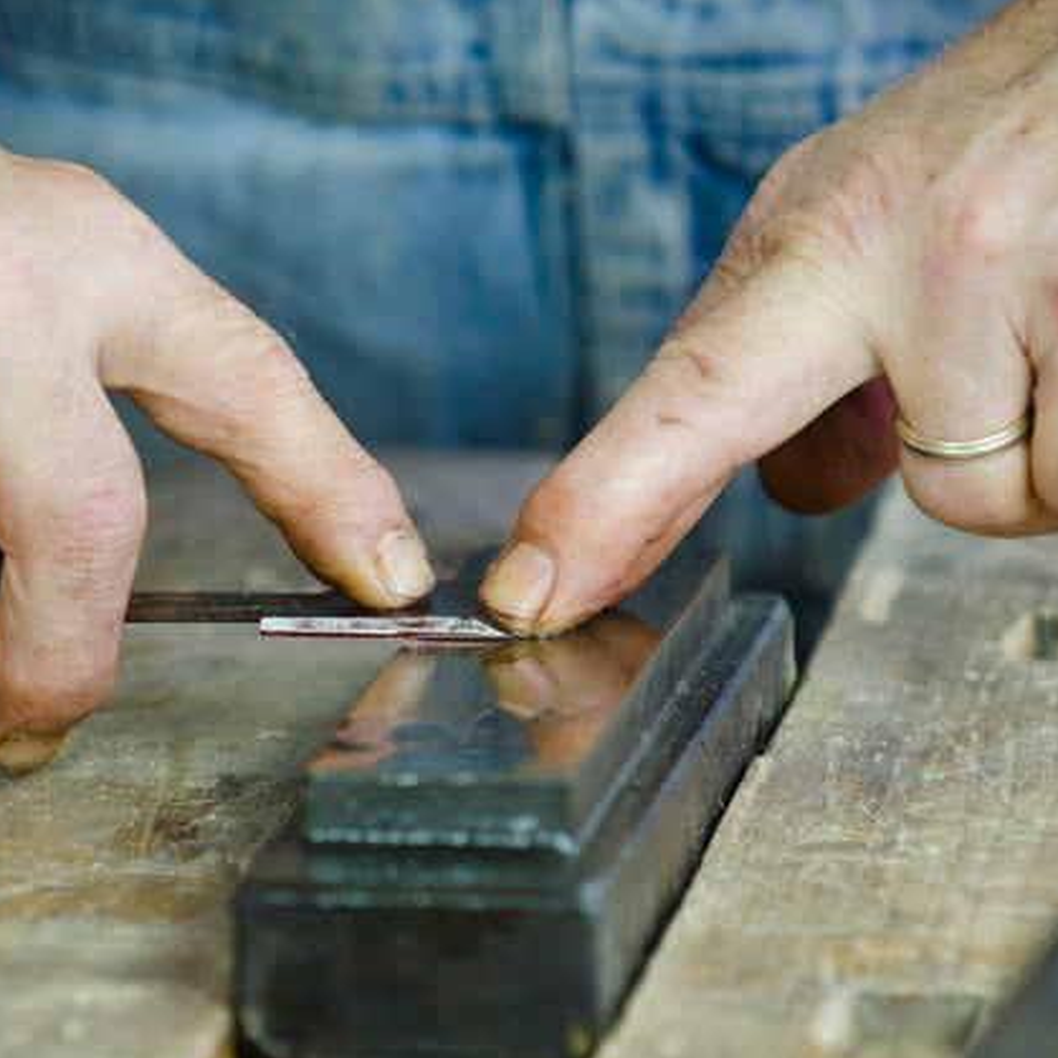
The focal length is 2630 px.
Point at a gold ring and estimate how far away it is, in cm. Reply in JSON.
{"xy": [965, 446], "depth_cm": 44.5}
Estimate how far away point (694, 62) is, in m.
0.60
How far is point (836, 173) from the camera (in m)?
0.44
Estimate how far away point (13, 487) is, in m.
0.42
